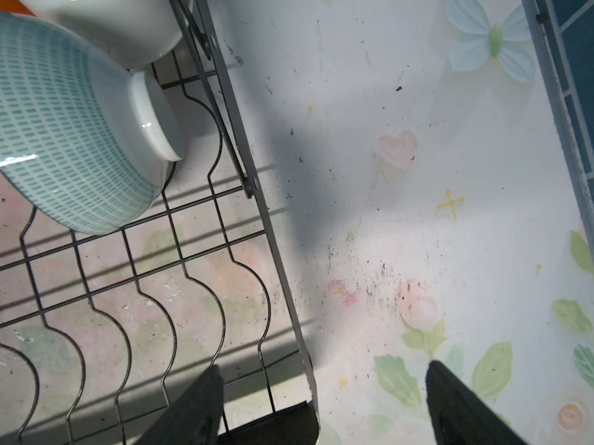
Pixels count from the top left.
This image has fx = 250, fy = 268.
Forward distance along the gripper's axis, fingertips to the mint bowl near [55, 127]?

0.060 metres

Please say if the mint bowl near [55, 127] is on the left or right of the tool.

left

